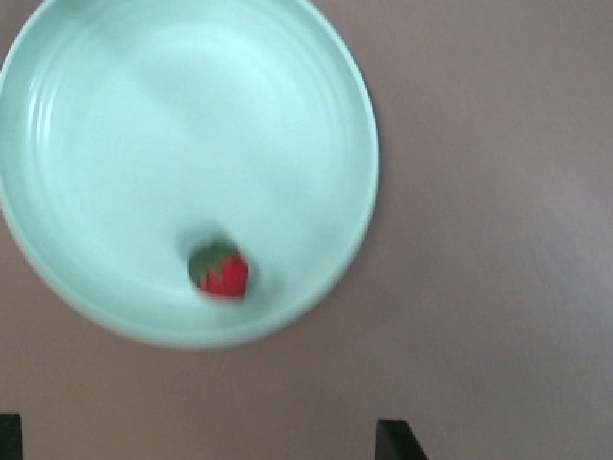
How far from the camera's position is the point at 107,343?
0.357m

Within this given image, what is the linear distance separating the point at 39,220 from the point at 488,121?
24.3cm

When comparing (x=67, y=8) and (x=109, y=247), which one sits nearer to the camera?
(x=67, y=8)

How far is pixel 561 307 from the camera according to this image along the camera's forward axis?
340 millimetres

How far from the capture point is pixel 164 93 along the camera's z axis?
0.306m

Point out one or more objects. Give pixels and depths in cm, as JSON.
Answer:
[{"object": "plate", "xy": [155, 110], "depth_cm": 30.9}]

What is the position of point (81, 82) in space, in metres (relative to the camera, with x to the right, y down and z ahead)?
(-0.118, -0.077, 0.302)

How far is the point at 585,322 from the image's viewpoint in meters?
0.342

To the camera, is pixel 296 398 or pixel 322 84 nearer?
pixel 322 84

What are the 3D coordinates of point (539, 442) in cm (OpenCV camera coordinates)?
(13.4, 12.3, 36.5)

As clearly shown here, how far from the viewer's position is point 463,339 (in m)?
0.348

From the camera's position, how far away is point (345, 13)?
0.298 m

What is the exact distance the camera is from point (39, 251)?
31.6 centimetres

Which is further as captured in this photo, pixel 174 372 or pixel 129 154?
pixel 174 372

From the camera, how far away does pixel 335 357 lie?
35.4 centimetres

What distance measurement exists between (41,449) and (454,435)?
0.870ft

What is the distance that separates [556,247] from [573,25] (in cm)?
11.1

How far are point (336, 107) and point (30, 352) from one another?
242mm
